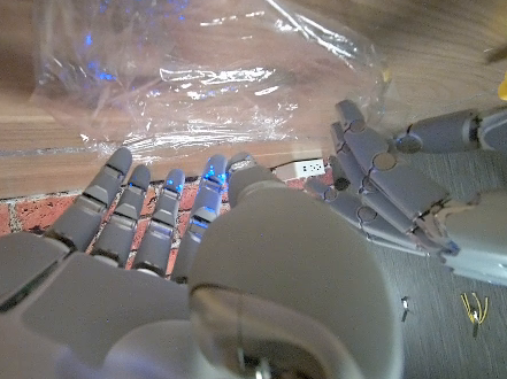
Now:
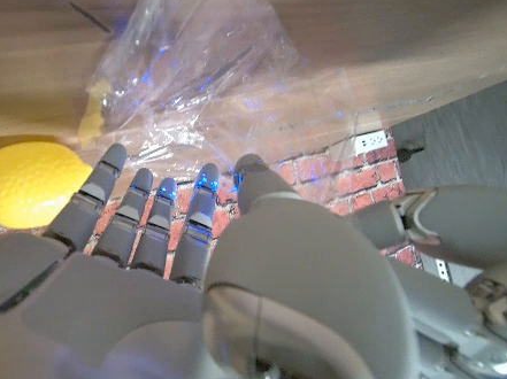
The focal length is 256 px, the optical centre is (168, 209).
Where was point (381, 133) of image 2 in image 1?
[320, 162]
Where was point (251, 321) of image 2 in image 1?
moved
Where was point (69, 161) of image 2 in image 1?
out of view
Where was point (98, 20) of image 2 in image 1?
out of view
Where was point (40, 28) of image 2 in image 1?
out of view
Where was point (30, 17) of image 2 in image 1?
out of view
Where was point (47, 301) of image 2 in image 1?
on the gripper
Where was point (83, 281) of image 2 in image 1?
on the gripper
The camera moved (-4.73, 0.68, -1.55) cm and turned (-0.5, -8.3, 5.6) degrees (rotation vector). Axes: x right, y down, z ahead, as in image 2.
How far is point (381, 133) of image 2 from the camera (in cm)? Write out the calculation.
Same point in image 1: (320, 162)
Lens distortion: small, but non-square pixels can throw off triangulation
Depth by eye ~ 72.7 cm
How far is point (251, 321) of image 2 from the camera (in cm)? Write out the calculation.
Same point in image 1: it moved, so can't triangulate
Depth by eye ~ 4.5 cm
